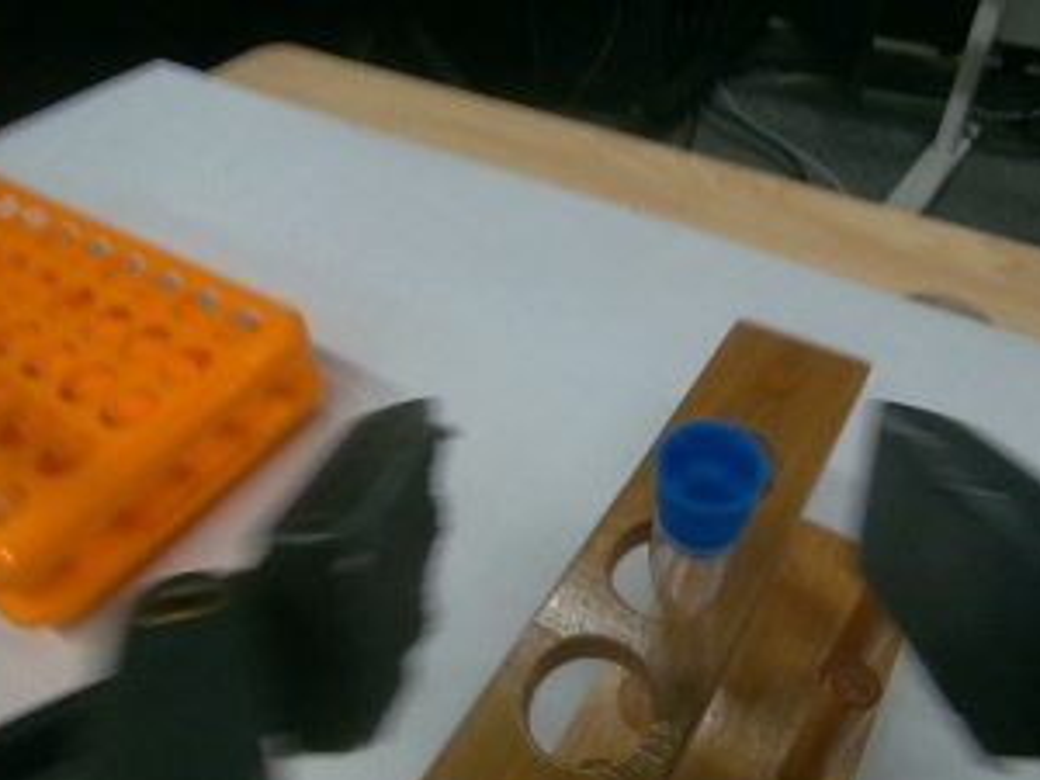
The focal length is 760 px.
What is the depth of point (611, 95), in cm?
153.0
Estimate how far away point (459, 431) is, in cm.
28.7
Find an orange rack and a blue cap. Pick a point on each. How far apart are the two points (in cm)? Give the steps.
Orange rack: at (109, 376), depth: about 24.9 cm
Blue cap: at (712, 452), depth: about 11.4 cm
Offset across the image: about 17.7 cm
Depth offset = 24.9 - 11.4 = 13.5 cm
Total distance = sqrt(offset across the image^2 + depth offset^2) = sqrt(17.7^2 + 13.5^2) = 22.3 cm
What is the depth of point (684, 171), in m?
0.444
